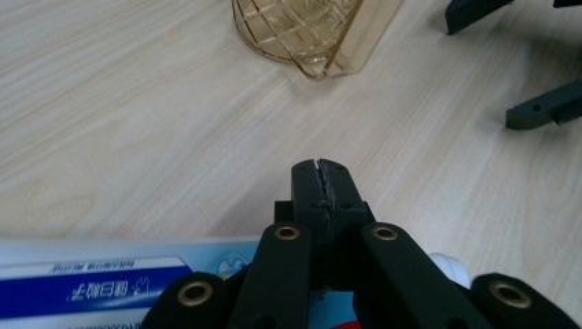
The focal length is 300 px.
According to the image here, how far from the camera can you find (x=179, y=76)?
157 mm

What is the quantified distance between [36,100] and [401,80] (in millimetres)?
191

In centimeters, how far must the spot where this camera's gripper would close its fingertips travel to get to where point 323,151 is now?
3.8

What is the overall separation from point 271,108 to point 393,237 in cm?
10.3

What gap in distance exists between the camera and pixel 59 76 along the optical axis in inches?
5.78

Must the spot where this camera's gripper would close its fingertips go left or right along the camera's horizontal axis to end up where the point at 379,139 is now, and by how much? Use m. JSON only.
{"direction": "right", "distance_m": 0.037}

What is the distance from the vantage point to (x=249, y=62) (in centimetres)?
16.7

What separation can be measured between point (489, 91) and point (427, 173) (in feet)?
0.267

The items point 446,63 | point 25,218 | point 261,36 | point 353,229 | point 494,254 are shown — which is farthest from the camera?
point 446,63

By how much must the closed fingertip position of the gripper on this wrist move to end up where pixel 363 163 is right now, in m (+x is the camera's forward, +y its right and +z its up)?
(0.035, 0.026, 0.008)

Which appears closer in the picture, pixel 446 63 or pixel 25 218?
pixel 25 218

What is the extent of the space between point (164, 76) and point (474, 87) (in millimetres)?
183

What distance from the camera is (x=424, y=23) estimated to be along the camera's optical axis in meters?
0.206

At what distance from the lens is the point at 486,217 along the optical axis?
0.145 m

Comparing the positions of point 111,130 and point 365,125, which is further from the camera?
point 365,125

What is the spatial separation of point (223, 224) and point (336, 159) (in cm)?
6.2

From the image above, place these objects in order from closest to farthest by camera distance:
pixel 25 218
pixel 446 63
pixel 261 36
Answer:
pixel 25 218 < pixel 261 36 < pixel 446 63

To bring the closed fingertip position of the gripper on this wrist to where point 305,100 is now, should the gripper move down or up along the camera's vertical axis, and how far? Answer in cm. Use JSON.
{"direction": "up", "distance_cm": 4.2}

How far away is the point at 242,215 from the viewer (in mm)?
129

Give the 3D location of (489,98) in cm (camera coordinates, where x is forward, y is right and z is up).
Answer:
(18.2, 12.2, 4.1)

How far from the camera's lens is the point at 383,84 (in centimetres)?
17.5

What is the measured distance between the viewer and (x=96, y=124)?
0.453 ft

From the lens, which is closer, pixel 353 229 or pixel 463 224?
pixel 353 229

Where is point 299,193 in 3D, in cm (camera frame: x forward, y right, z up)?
(8.6, 0.3, -0.8)

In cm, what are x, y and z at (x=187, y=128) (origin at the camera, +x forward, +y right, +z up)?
(14.4, -5.0, 1.8)

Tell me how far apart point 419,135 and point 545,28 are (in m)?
0.161

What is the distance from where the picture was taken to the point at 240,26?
6.79 inches
